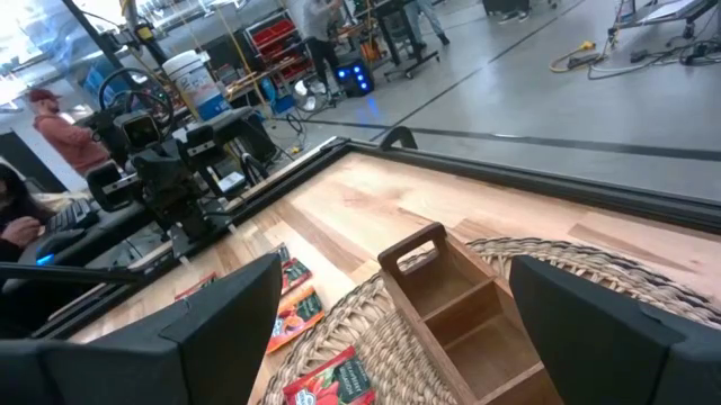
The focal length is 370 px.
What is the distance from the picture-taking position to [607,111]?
214.2 cm

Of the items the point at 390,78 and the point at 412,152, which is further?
the point at 390,78

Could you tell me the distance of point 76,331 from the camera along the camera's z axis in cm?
65.4

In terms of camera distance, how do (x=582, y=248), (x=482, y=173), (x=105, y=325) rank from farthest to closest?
1. (x=105, y=325)
2. (x=482, y=173)
3. (x=582, y=248)

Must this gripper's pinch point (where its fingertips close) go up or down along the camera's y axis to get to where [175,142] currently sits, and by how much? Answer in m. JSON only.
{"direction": "up", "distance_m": 0.112}

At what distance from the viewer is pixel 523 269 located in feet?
0.328

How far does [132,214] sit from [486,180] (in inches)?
37.41

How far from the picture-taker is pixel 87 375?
42mm

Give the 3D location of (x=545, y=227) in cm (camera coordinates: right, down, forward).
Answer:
(19.4, 2.4, 38.4)

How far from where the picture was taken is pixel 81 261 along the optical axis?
947 millimetres

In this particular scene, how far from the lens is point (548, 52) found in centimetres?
338.0

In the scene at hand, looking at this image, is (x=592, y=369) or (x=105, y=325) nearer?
(x=592, y=369)

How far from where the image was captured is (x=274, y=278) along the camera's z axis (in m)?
0.100

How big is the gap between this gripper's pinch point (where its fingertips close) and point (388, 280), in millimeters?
223

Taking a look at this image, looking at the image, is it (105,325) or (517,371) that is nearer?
(517,371)

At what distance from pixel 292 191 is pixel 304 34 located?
3903 millimetres

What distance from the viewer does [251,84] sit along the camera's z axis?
4290 millimetres

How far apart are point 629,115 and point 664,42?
1060mm

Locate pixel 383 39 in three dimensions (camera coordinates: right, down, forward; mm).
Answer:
(275, -2091, 4626)

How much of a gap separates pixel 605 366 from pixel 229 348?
0.075 meters

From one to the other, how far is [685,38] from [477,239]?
122.90 inches

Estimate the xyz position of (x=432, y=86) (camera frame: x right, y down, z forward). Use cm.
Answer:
(74.1, -125.4, 386.2)

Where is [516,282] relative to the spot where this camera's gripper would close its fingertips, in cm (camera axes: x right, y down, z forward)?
(3.4, 0.4, -0.5)

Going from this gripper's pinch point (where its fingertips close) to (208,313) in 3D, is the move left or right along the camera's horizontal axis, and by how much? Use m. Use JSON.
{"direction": "left", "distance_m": 0.040}

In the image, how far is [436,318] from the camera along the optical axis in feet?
0.912

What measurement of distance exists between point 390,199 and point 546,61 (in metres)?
3.354

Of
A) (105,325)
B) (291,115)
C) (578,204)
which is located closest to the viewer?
(578,204)
